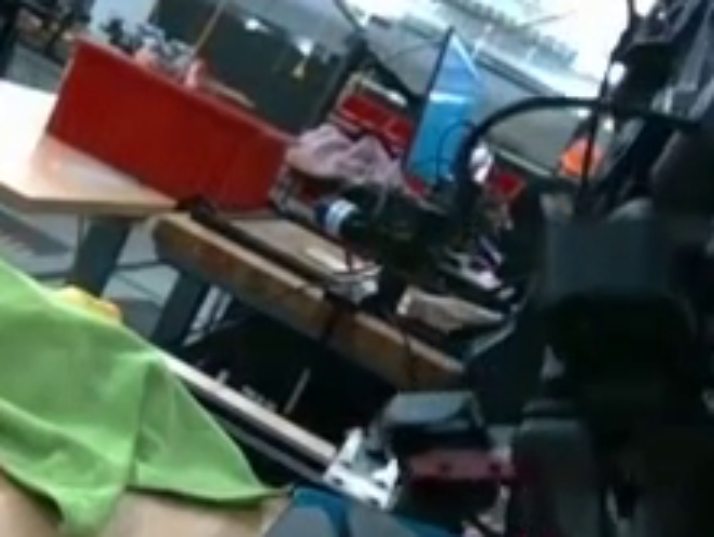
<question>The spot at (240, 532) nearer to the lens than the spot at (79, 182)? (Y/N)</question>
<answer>Y</answer>
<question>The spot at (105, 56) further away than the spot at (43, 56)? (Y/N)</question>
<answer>N</answer>
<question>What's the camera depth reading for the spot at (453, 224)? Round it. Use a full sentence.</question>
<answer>The depth at the spot at (453, 224) is 7 feet.</answer>
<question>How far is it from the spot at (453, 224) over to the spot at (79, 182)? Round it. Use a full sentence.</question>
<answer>The distance of the spot at (453, 224) from the spot at (79, 182) is about 2 feet.</answer>
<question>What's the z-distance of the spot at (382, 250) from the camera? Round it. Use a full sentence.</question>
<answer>The camera's distance to the spot at (382, 250) comes out to 7 feet.</answer>
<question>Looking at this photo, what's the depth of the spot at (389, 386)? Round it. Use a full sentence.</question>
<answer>The camera's distance to the spot at (389, 386) comes out to 6 feet.</answer>
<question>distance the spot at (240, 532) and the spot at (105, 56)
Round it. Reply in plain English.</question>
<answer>Straight-line distance, the spot at (240, 532) to the spot at (105, 56): 6 feet.</answer>
